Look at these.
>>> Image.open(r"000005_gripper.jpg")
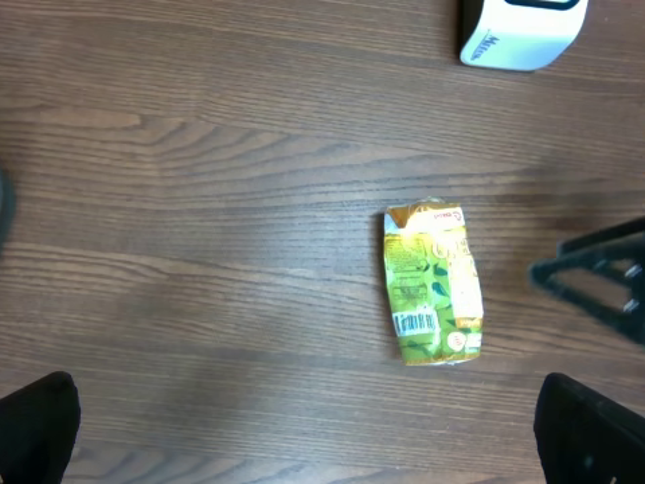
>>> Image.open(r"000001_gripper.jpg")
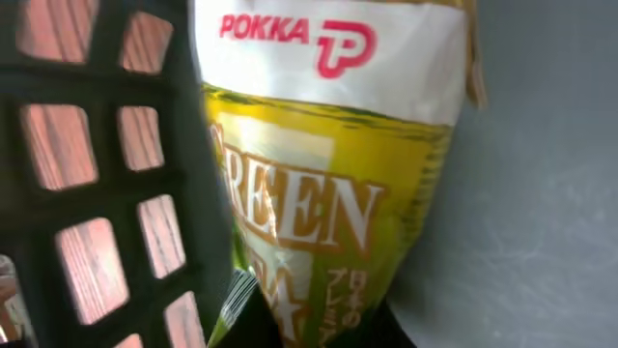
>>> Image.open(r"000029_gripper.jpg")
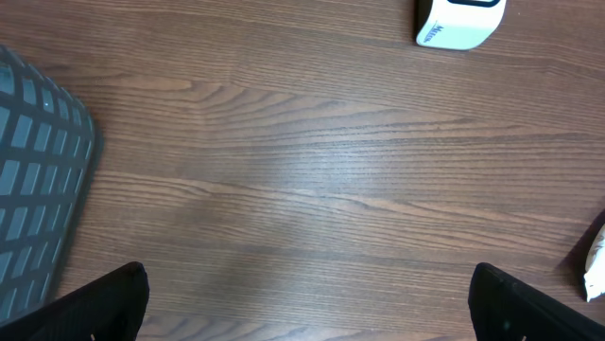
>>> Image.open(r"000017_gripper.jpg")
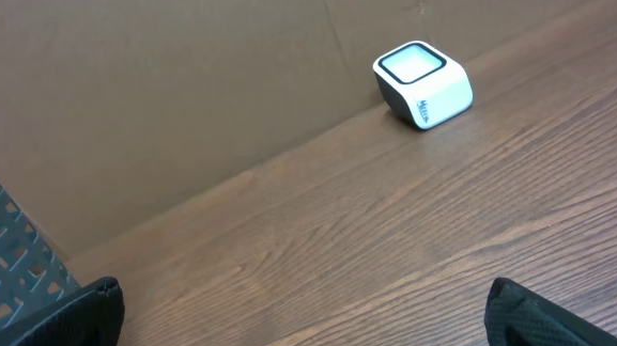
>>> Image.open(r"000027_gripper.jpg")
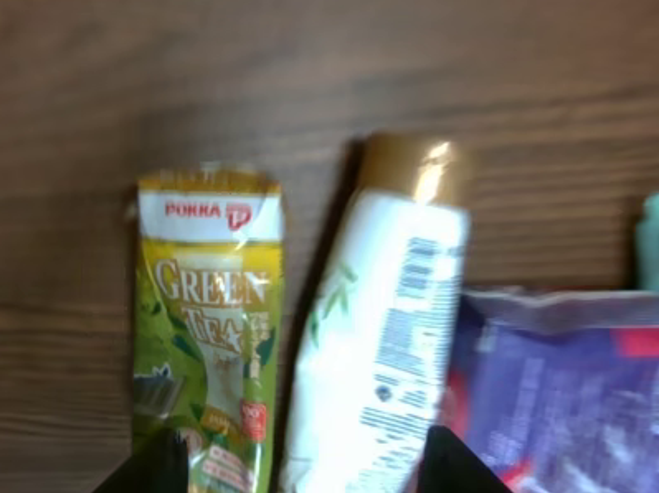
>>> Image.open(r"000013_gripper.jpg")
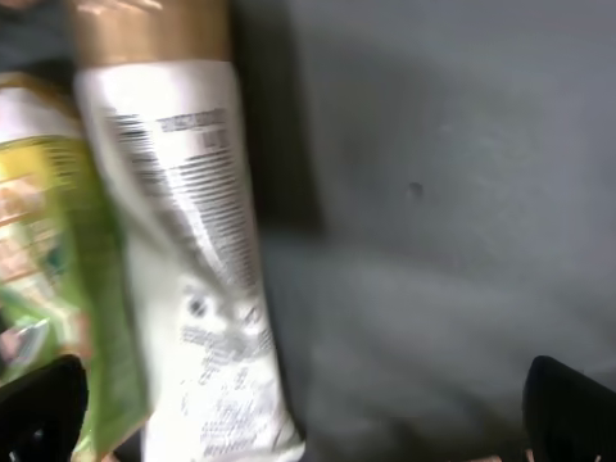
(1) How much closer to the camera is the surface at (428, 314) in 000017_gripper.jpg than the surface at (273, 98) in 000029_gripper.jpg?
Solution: 127 mm
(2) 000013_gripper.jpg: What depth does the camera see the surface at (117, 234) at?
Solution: ~147 mm
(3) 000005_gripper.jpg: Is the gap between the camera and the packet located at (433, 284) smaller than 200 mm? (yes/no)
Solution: no
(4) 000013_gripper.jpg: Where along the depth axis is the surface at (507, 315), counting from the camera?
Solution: ~173 mm
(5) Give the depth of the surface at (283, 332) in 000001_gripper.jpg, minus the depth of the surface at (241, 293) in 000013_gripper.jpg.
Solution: -79 mm
